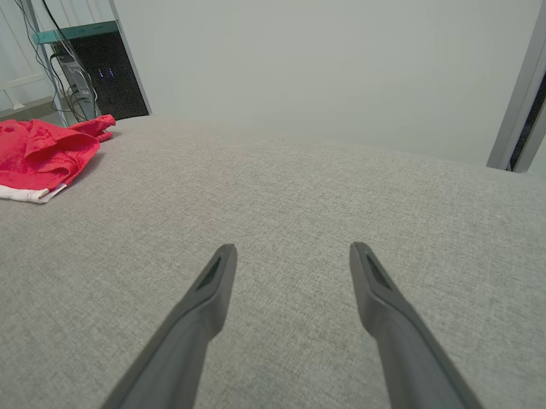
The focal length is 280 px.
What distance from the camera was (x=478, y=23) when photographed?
407 mm

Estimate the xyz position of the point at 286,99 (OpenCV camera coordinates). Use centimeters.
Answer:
(3.2, -23.8, 65.5)

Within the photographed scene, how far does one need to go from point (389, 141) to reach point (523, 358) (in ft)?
1.708

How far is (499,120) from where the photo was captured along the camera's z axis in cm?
44.7

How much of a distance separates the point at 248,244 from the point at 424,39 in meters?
0.482

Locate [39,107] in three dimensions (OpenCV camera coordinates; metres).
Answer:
(-1.597, -0.662, 2.010)

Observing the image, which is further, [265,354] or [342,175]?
[342,175]

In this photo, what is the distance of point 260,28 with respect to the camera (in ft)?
2.003

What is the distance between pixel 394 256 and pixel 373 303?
84 mm

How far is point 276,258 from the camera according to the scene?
0.528 feet

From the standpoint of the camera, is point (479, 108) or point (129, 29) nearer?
point (479, 108)

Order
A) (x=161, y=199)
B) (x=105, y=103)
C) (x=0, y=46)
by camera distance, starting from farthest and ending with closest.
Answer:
(x=0, y=46), (x=105, y=103), (x=161, y=199)

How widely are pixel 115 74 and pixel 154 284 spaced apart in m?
1.726

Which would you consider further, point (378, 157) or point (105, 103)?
point (105, 103)

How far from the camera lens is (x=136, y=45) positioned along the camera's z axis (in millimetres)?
854

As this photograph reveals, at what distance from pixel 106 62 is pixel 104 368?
174.9 centimetres

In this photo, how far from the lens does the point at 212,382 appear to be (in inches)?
4.28

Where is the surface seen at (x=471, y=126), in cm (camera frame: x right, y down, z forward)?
(34.3, -13.5, 47.4)

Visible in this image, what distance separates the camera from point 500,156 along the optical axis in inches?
18.59

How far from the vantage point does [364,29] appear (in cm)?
49.9

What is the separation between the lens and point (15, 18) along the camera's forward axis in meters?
1.819

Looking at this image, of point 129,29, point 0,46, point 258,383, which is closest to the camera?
point 258,383

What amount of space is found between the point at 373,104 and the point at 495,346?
52.2cm
